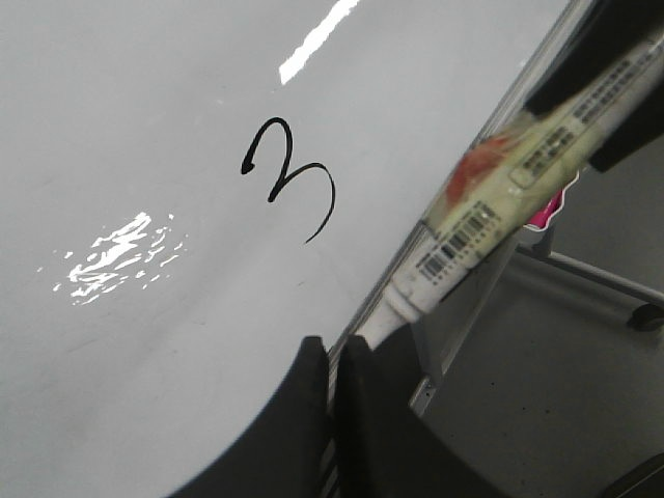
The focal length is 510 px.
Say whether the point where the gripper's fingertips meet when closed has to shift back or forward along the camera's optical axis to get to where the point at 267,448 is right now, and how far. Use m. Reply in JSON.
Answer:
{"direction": "back", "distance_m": 0.046}

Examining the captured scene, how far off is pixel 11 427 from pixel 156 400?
6.2 centimetres

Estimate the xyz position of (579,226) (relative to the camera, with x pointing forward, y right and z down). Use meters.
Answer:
(1.237, 0.592, -0.004)

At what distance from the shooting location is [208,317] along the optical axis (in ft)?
0.91

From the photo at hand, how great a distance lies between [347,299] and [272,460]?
0.842ft

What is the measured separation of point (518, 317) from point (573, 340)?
0.389 ft

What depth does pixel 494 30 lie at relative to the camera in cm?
41.6

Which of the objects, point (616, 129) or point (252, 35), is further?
point (252, 35)

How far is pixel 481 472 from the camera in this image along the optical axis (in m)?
1.01

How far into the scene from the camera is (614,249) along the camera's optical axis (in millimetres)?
1191

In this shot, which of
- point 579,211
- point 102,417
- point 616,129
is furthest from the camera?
point 579,211

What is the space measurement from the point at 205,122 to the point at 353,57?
0.11 metres

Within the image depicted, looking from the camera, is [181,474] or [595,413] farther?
[595,413]

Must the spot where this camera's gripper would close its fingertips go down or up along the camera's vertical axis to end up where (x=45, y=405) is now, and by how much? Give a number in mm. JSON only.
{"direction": "down", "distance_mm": 48}

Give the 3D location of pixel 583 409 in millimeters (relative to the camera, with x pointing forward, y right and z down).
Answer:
(1034, 502, 362)

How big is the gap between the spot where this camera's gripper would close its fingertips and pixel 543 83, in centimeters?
8.8

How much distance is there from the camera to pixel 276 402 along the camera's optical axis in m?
0.08

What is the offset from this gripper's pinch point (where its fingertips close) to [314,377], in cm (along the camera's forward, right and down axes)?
(-2.5, -0.3, -0.6)

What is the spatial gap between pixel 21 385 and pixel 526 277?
3.787ft

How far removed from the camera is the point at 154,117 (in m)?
0.27

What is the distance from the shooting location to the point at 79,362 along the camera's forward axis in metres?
0.24

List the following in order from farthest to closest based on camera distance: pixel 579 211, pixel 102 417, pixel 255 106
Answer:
pixel 579 211, pixel 255 106, pixel 102 417

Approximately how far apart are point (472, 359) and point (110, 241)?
1.02m

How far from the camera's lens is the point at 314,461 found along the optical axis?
2.68 inches

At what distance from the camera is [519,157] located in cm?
12.7

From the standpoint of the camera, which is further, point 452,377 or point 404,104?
point 452,377

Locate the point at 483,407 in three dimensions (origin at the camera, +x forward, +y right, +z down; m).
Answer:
(1.077, 0.316, 0.374)
